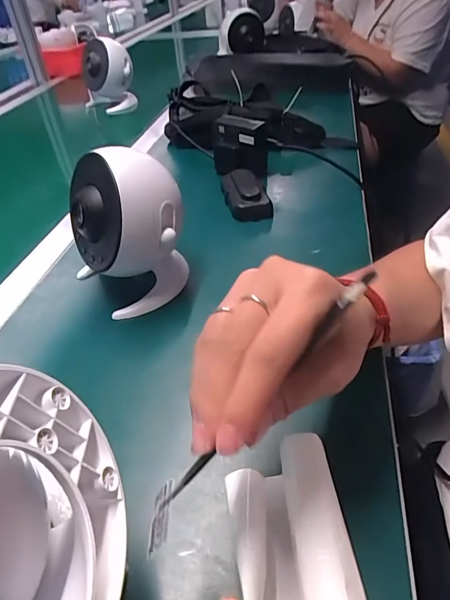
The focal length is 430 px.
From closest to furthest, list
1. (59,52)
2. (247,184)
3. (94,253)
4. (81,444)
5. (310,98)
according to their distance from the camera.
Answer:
(81,444) < (94,253) < (247,184) < (310,98) < (59,52)

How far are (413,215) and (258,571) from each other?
1935 mm

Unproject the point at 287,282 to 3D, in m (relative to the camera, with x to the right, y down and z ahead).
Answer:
(0.029, -0.008, 0.198)

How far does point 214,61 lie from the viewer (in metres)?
0.96

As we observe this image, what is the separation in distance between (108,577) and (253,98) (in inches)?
26.39

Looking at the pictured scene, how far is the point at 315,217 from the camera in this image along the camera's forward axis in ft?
1.79

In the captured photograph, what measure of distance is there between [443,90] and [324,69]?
0.67 m

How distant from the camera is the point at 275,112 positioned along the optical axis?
2.227 ft

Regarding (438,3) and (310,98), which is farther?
(438,3)

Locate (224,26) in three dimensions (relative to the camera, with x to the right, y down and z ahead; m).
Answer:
(-0.001, -0.722, 1.120)

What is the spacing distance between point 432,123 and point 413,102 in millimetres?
102

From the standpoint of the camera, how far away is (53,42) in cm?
118.5

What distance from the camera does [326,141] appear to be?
68.1cm

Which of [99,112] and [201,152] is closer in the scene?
[201,152]

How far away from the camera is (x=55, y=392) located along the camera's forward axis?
0.664 feet

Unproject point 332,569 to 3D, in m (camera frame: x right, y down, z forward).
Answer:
(0.051, 0.128, 0.202)

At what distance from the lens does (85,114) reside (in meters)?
1.23

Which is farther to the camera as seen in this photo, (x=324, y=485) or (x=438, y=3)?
(x=438, y=3)

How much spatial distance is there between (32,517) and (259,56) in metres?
1.06

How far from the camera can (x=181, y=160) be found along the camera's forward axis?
28.14 inches

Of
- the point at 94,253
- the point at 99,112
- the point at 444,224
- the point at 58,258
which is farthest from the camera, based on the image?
the point at 99,112

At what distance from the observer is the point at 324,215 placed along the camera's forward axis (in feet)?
1.80
